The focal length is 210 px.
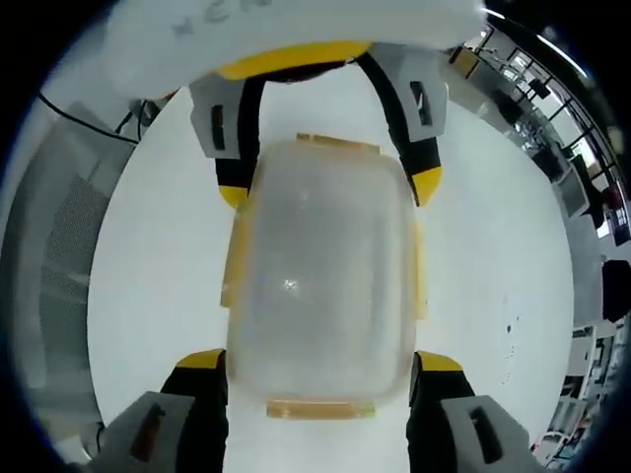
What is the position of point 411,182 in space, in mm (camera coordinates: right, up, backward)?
(59, 43, -115)

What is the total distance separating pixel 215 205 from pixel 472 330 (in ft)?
1.06

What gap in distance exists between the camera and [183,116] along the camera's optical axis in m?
0.22

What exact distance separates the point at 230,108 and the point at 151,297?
18.9cm

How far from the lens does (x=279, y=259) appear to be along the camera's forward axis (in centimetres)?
16.6

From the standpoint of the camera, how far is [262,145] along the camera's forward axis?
0.700 ft

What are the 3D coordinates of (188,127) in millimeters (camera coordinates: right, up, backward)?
(-183, 177, -215)

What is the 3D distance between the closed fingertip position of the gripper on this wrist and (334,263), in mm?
61

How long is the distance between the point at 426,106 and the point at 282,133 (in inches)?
7.65

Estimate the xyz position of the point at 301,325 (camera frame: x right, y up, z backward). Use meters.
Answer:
(-0.013, -0.058, -0.156)

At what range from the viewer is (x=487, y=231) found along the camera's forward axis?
0.735ft

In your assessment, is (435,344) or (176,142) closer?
(435,344)

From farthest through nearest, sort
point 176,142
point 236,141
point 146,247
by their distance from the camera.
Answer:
point 176,142, point 146,247, point 236,141

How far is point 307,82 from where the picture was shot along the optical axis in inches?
10.31

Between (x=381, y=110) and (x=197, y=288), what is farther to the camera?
(x=381, y=110)

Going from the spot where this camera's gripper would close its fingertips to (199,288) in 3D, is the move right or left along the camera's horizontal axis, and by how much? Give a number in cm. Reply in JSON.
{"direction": "left", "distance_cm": 11.9}

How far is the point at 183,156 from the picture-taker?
0.20 meters

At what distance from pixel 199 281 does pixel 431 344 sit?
0.776 ft

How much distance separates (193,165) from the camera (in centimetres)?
19.9

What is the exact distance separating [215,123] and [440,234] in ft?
0.78

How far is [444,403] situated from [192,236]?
0.733 feet

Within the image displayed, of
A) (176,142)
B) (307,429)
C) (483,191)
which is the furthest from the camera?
(483,191)

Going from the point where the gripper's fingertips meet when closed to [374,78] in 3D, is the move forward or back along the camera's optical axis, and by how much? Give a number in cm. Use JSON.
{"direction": "back", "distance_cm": 6.0}

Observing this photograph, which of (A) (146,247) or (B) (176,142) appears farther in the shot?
(B) (176,142)

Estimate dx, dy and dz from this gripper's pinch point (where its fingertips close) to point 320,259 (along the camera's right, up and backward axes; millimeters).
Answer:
(-8, 49, -41)

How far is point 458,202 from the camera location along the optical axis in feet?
0.75

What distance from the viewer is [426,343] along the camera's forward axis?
0.17 meters
